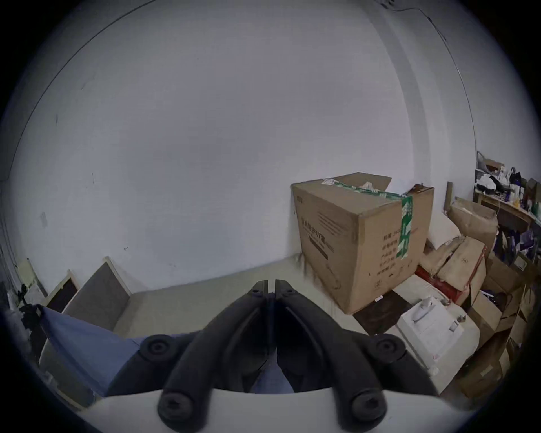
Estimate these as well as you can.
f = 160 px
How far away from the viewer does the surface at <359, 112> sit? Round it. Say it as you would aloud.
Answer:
ninety centimetres
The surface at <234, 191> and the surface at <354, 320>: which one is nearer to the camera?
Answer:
the surface at <354, 320>
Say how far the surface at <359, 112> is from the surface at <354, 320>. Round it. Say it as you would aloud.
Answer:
one hundred thirty-one centimetres
